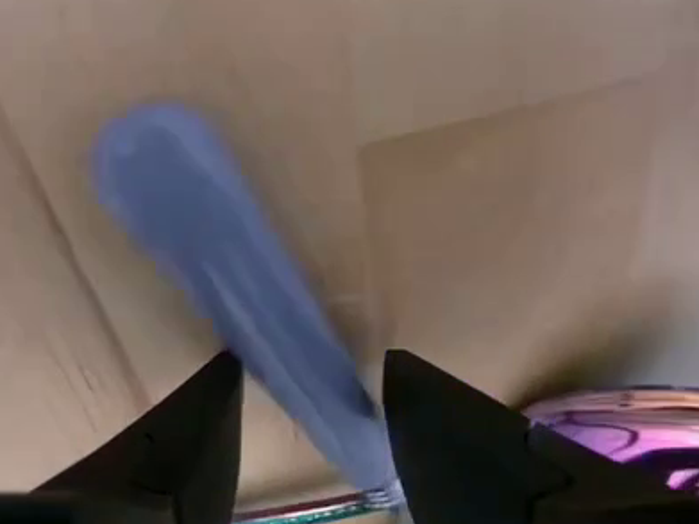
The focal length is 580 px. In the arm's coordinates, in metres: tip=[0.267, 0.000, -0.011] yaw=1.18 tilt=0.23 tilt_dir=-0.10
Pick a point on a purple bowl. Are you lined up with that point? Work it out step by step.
Purple bowl: pixel (674, 439)
Going straight down, the gripper lands at: (322, 368)
Gap right in the picture ≈ 0.053 m
Gap up in the picture ≈ 0.001 m
Picture right, in the arm's axes = (cos(yaw), sin(yaw)) = (cos(1.18), sin(1.18)) = (0.381, 0.925)
Picture up, in the arm's axes = (-sin(yaw), cos(yaw)) = (-0.925, 0.381)
Move = gap right × picture right + gap up × picture up = 0.053 × (0.381, 0.925) + 0.001 × (-0.925, 0.381) = (0.019, 0.049) m
Target = tip + move = (0.267, 0.000) + (0.019, 0.049) = (0.286, 0.049) m
Distance to move = √(0.019² + 0.049²) = 0.053 m
Lined up (within 0.02 m)? 0.053 ≥ 0.02, so no
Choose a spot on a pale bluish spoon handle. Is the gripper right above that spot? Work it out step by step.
Pale bluish spoon handle: pixel (233, 287)
Going straight down, the gripper lands at: (322, 368)
Gap right in the picture ≈ -0.016 m
Gap up in the picture ≈ 0.025 m
Picture right, in the arm's axes = (cos(yaw), sin(yaw)) = (cos(1.18), sin(1.18)) = (0.381, 0.925)
Picture up, in the arm's axes = (-sin(yaw), cos(yaw)) = (-0.925, 0.381)
Move = gap right × picture right + gap up × picture up = -0.016 × (0.381, 0.925) + 0.025 × (-0.925, 0.381) = (-0.029, -0.005) m
Target = tip + move = (0.267, 0.000) + (-0.029, -0.005) = (0.238, -0.005) m
Distance to move = √((-0.029)² + (-0.005)²) = 0.029 m
Lined up (within 0.02 m)? 0.029 ≥ 0.02, so no
